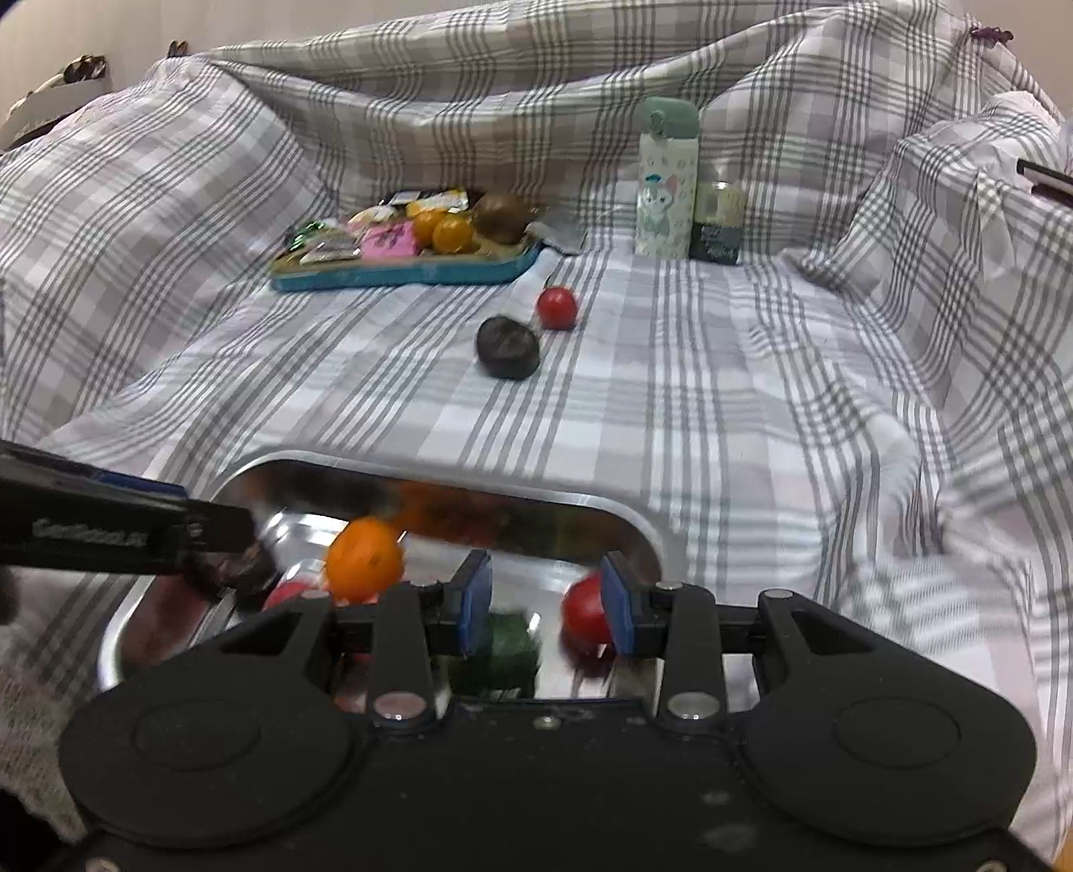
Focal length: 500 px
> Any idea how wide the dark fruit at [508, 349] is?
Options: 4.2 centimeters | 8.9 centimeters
4.2 centimeters
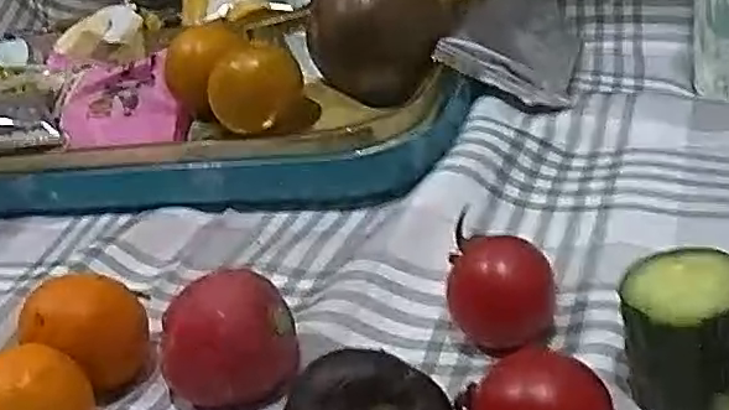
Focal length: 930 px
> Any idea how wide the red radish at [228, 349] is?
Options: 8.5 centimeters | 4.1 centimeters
4.1 centimeters
